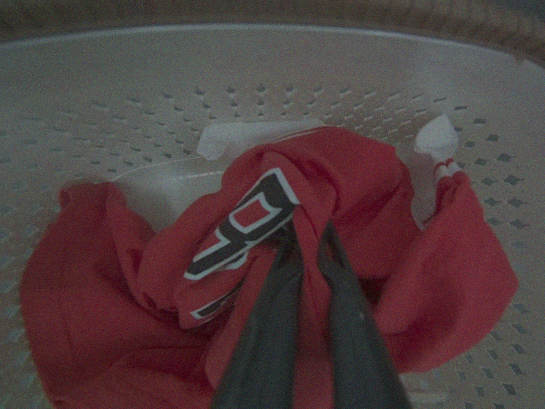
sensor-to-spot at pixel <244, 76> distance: 14.0 cm
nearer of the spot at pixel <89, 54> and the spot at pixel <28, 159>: the spot at pixel <89, 54>
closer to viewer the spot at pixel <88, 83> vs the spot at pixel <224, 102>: the spot at pixel <88, 83>
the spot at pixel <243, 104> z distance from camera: 16.5 cm
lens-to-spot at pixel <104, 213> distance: 20.2 cm
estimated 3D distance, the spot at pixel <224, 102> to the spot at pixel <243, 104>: 1.1 cm
